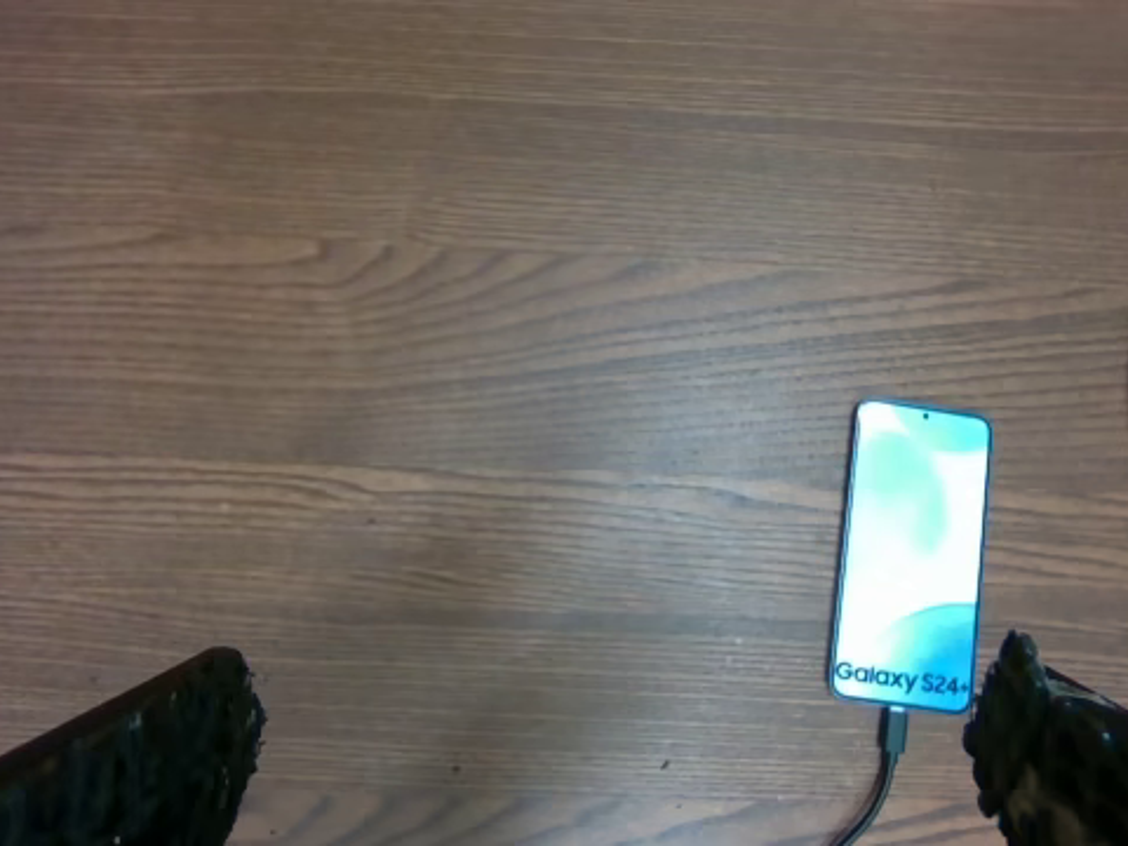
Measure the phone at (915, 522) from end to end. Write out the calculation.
Real size ≈ 15.6 cm
Endpoints: (898, 705), (926, 408)
Size in pixels = √((926 − 898)² + (705 − 408)²) = 298 px
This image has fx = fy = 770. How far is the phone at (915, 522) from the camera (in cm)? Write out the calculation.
Depth = focal length × real size ÷ size in pixels = 770 × 15.6 ÷ 298 = 40.3 cm
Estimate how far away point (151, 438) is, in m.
0.392
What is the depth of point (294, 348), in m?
0.404
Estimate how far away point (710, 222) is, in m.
0.431
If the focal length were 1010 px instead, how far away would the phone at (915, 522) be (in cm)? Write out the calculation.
Depth = focal length × real size ÷ size in pixels = 1010 × 15.6 ÷ 298 = 52.9 cm
